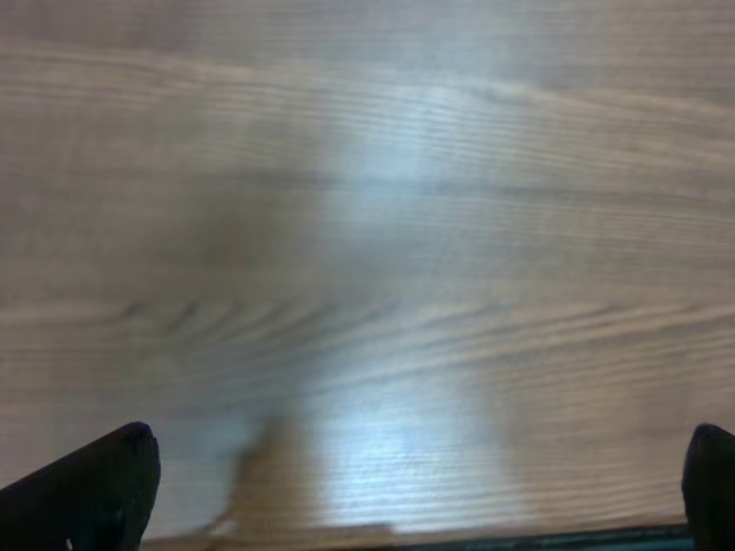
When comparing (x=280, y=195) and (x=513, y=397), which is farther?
(x=513, y=397)

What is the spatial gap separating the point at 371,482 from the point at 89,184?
0.292 meters

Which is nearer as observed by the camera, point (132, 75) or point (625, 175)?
point (132, 75)

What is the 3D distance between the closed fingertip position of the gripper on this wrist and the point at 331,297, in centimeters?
27.0

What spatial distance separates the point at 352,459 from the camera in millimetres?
386

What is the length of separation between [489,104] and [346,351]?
205mm

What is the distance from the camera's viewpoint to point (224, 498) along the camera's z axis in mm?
384

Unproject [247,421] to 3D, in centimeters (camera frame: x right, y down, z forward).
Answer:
(-8.7, 10.8, 37.5)

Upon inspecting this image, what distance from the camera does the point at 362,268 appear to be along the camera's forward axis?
360mm

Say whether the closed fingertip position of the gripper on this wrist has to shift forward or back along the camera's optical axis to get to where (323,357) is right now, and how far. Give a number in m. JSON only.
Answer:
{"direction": "forward", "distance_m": 0.275}

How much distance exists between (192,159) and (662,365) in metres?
0.394

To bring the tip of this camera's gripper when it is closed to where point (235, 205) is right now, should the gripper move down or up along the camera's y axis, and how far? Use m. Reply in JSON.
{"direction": "up", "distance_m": 0.081}

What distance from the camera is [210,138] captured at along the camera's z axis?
13.33 inches

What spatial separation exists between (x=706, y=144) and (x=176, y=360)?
0.428 meters

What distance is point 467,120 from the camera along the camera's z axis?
0.346 metres

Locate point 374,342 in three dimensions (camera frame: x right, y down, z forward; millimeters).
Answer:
(6, 49, 370)

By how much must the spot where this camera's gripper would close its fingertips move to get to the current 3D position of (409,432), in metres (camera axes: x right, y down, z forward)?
(0.025, 0.088, 0.290)

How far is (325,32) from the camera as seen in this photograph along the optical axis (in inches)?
13.04

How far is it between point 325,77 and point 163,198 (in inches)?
5.30

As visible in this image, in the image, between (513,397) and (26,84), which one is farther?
(513,397)

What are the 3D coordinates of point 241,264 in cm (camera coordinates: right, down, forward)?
(-8.6, -0.8, 35.4)

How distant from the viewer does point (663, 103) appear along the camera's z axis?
0.353 metres

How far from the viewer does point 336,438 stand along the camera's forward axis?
38.2cm

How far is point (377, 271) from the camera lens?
1.185 feet

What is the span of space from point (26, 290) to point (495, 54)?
35.4cm
